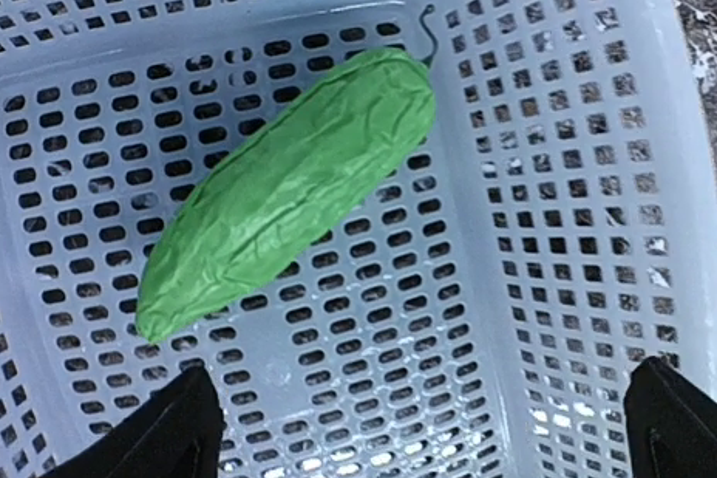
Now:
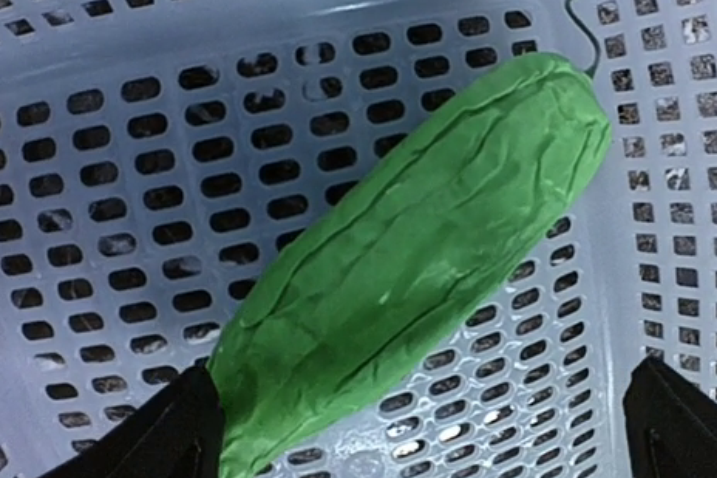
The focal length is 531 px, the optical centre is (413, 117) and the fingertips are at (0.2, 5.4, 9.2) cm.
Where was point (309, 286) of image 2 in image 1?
[215, 188]
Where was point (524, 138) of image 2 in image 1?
[359, 98]
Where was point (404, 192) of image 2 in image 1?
[278, 132]
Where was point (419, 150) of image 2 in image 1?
[293, 108]
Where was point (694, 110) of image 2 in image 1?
[512, 85]
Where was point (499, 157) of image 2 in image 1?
[341, 109]
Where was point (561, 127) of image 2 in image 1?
[388, 92]
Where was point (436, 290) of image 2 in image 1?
[296, 193]
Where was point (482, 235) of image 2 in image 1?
[326, 159]
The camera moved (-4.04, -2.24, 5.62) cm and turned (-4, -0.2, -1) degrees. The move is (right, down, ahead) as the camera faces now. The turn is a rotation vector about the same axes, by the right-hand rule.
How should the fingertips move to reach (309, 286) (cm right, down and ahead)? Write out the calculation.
In image 1: (215, 188)
Lens distortion: small
With the camera's turn undone = (215, 188) rotated by (4, 0.2, 1) degrees = (218, 147)
Disparity in y = 147 - 286 = -139 px
Pixels from centre = 147 - 117 = 30 px
Depth = (focal length * move down - pixels from centre * move ahead) / disparity = (531 * (-2.24) - 30 * 5.62) / (-139) = (-1189.44 - 168.6) / (-139) = -1358.04 / (-139) = 9.8 cm
Right of the camera: about -2.0 cm
Down from the camera: about 3.3 cm
Offset = (right, down, depth) - fingertips = (-2.0, 3.3, 9.8) - (0.2, 5.4, 9.2) = (-2.2, -2.1, 0.6) cm
Between the fingers? maybe
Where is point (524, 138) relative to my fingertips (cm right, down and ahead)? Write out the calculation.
In image 1: (359, 98)
Lens distortion: small
With the camera's turn undone = (359, 98) rotated by (4, 0.2, 1) degrees = (361, 60)
Disparity in x = 361 - 524 = -163 px
Pixels from centre = 361 - 413 = -52 px
Depth = (focal length * move right - pixels from centre * move ahead) / disparity = (531 * (-4.04) - (-52) * 5.62) / (-163) = (-2145.24 - (-292.24)) / (-163) = -1853 / (-163) = 11.4 cm
Right of the camera = (x - centre x) * depth / focal length = (524 - 413) * 11.4 / 531 = 2.4 cm
Down from the camera = (y - centre y) * depth / focal length = (138 - 117) * 11.4 / 531 = 0.5 cm
Offset = (right, down, depth) - fingertips = (2.4, 0.5, 11.4) - (0.2, 5.4, 9.2) = (2.2, -4.9, 2.2) cm
Between the fingers? no
